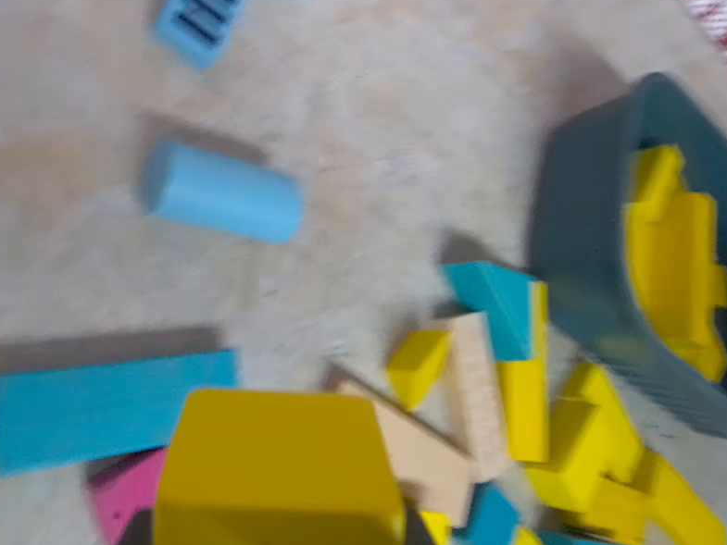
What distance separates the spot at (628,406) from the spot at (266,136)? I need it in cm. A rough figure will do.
~31cm
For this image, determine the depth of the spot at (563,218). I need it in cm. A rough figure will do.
~38cm
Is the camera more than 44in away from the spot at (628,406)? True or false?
false
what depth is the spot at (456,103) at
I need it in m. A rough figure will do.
~0.37m
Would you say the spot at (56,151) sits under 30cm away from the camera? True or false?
true
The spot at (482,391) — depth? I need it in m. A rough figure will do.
~0.34m
